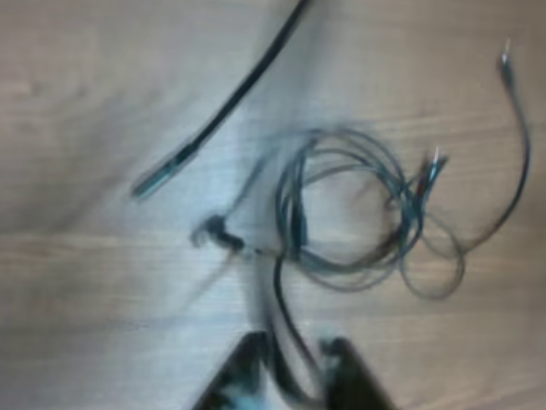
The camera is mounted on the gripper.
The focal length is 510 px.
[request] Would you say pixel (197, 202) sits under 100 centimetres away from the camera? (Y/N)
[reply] Y.
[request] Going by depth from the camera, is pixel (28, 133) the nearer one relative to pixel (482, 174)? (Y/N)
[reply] Y.
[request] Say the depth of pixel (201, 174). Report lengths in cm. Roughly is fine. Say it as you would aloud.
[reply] Forty-five centimetres.
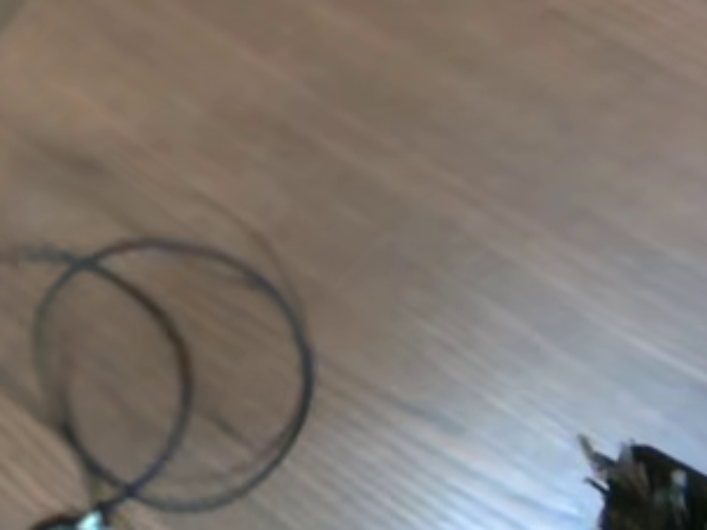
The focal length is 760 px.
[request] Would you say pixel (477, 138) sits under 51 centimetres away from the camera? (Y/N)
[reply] Y.
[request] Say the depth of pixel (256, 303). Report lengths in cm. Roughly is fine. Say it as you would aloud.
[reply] Thirty-seven centimetres.
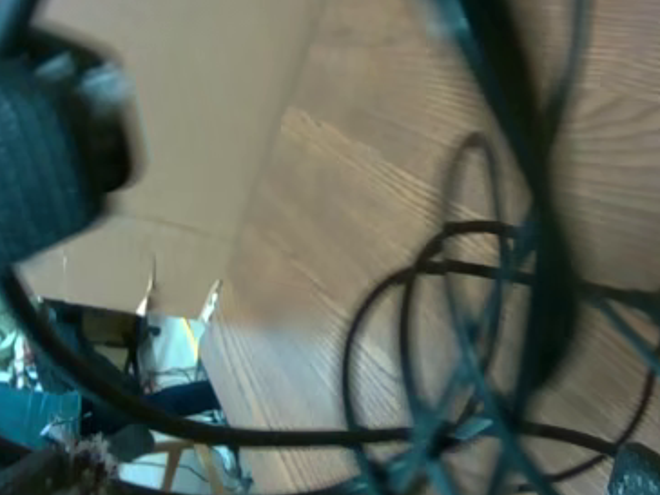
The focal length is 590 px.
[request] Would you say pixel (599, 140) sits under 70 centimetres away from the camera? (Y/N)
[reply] Y.
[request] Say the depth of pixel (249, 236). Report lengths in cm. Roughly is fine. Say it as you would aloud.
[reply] Eighty-seven centimetres.
